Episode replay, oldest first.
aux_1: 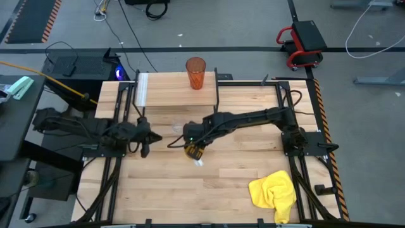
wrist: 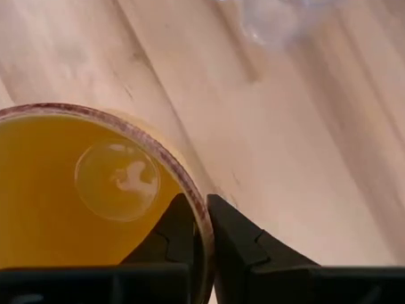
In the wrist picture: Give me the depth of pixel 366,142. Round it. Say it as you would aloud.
twenty-six centimetres
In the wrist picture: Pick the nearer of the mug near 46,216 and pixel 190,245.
pixel 190,245
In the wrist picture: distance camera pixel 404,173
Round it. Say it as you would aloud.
twenty-six centimetres
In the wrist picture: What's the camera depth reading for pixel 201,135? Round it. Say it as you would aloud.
twenty-seven centimetres
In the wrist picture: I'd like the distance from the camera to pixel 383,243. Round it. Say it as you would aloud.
twenty-six centimetres
